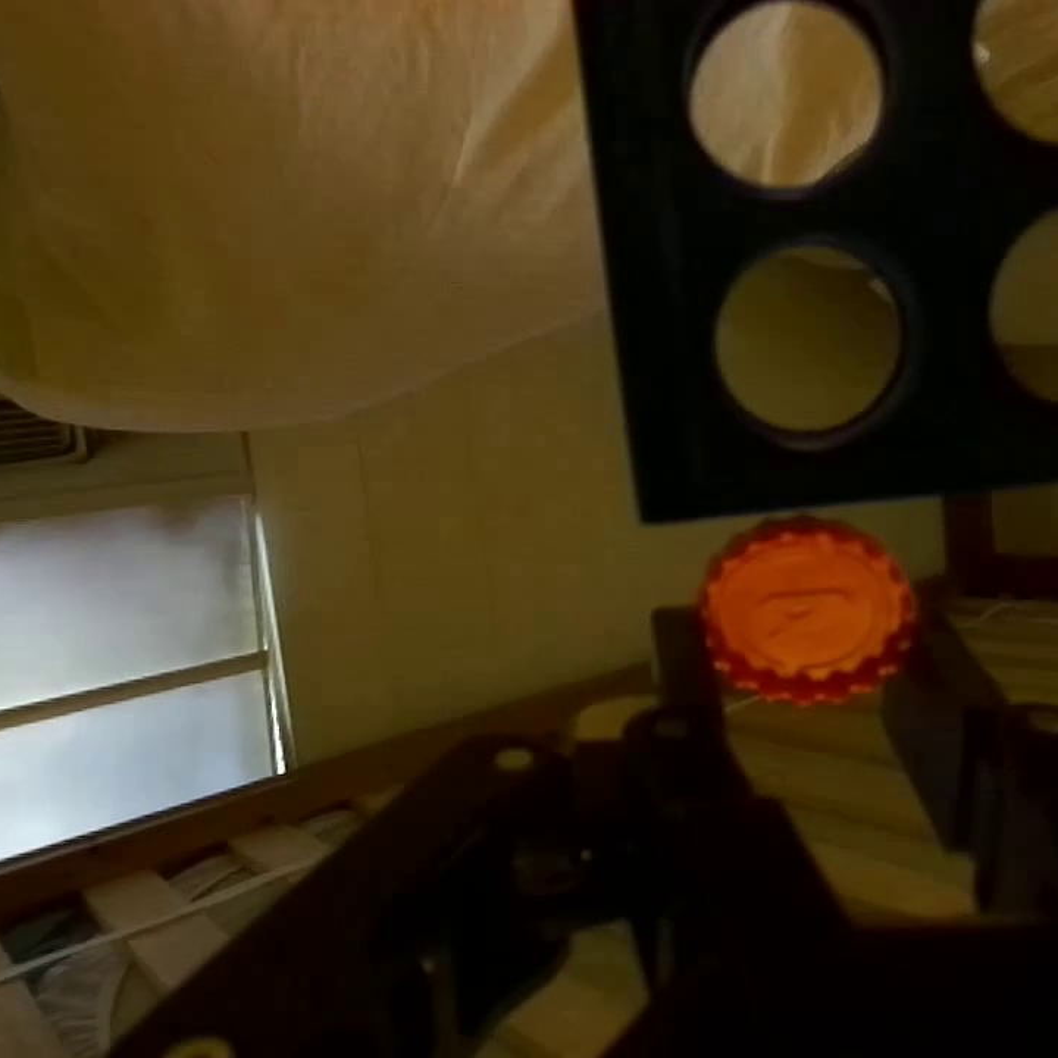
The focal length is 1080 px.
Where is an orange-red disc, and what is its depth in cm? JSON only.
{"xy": [810, 604], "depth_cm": 14.9}
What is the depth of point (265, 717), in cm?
131.2
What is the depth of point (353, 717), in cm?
138.5
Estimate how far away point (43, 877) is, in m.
1.086
